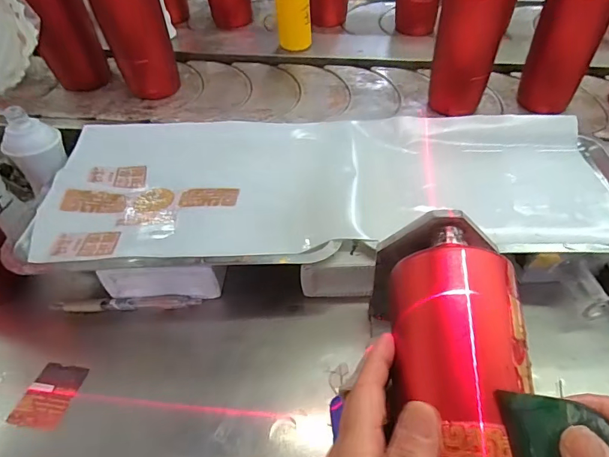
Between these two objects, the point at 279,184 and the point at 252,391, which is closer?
the point at 252,391

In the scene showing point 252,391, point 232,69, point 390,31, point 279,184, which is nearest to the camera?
point 252,391

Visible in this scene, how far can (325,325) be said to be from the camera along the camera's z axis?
0.393 m

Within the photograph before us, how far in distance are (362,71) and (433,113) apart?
0.146 m

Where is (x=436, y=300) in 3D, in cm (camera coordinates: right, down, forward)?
(8.3, 4.5, 25.3)

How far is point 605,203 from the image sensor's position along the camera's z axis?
40.6cm

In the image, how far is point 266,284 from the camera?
0.436 meters

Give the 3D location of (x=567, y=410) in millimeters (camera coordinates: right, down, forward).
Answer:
(136, 94, 203)

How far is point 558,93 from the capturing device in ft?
1.823

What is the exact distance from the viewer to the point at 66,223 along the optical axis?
43.2 centimetres

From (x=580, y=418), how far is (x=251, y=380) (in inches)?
10.00

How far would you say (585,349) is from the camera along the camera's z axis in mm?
358

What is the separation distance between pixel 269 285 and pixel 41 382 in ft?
0.677

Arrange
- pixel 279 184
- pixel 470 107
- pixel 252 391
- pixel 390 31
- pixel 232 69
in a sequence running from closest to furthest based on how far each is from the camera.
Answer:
pixel 252 391
pixel 279 184
pixel 470 107
pixel 232 69
pixel 390 31

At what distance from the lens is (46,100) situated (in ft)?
2.173

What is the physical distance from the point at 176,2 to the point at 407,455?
873 mm

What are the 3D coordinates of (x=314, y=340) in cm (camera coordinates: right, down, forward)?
(1.1, 10.3, 38.6)

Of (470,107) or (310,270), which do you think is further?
(470,107)

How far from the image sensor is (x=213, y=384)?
36.8cm

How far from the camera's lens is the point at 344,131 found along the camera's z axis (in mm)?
509

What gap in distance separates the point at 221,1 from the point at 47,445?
72.2cm

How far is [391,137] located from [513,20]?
0.504 m

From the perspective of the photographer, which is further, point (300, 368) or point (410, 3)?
point (410, 3)
